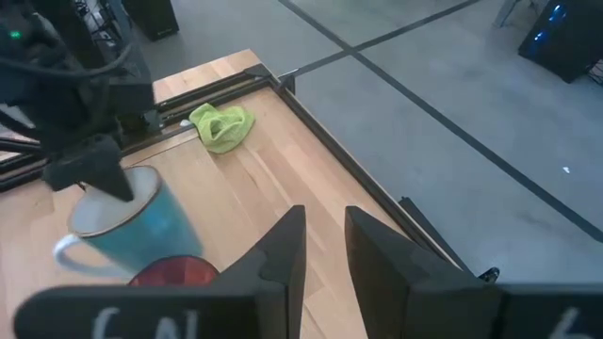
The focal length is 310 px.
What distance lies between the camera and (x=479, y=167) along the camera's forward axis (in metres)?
1.789

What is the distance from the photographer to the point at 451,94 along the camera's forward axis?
7.172ft

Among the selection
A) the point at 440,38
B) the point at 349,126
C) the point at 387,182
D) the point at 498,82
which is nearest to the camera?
the point at 387,182

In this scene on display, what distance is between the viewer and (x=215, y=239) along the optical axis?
44.2cm

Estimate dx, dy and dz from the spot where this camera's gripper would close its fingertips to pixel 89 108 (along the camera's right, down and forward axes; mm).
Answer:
(-210, -75, 175)

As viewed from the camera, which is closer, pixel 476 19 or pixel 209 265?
pixel 209 265

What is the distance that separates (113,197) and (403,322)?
35.5cm

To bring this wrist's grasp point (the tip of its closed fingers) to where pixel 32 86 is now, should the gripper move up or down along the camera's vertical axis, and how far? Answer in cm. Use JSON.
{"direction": "up", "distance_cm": 8.5}

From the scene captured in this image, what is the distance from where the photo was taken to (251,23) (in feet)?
9.229

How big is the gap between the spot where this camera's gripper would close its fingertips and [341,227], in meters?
0.519

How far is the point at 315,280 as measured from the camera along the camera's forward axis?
1.809ft

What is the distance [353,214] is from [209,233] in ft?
1.277

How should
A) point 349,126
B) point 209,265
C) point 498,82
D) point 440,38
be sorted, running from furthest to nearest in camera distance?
point 440,38 → point 498,82 → point 349,126 → point 209,265

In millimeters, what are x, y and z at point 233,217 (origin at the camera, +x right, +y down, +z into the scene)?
(-106, 72, 466)

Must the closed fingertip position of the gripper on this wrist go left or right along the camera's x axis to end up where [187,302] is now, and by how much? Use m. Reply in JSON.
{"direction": "left", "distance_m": 0.024}

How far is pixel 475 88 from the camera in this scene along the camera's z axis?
2229 millimetres

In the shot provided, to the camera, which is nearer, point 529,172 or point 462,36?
point 529,172

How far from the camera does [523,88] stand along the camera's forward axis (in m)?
2.235

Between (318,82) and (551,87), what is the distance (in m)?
1.713

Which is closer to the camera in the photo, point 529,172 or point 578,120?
point 529,172

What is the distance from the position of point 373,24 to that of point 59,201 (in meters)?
2.838

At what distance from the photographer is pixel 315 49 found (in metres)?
2.558

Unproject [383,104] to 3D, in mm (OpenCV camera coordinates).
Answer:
(561, -453, 2126)

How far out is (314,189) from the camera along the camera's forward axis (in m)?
0.667

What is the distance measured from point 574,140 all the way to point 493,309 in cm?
253.2

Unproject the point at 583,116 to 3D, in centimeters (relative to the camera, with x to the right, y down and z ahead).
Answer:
(188.8, -35.7, 204.9)

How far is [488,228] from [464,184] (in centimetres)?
27.5
